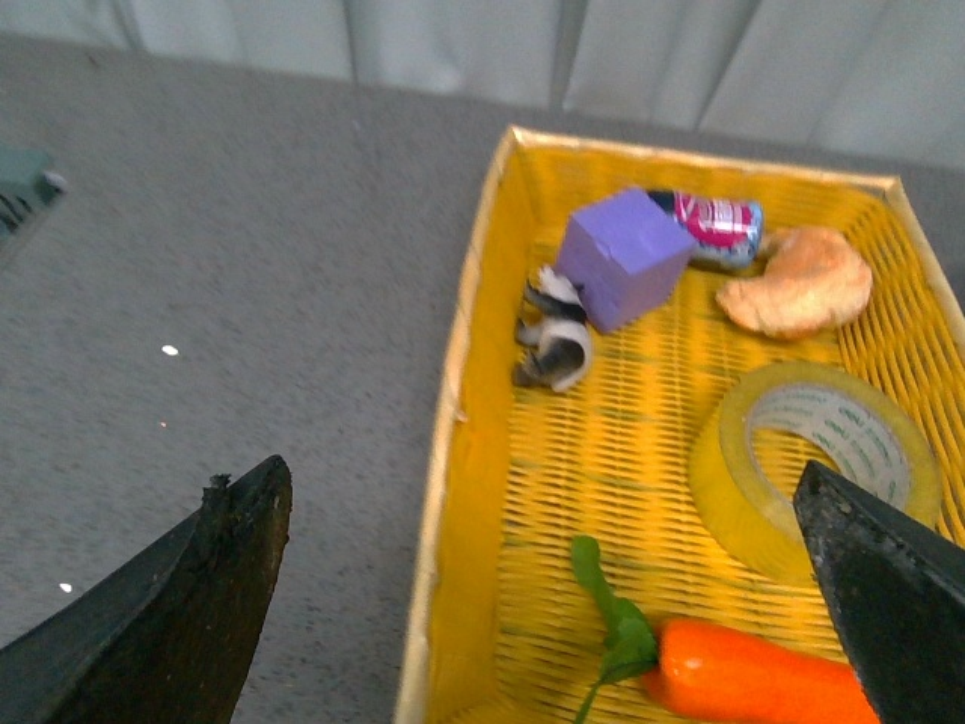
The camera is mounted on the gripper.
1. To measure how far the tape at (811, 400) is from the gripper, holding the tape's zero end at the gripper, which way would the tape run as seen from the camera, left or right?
Right.
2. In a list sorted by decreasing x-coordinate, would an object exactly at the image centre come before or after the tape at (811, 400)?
After.
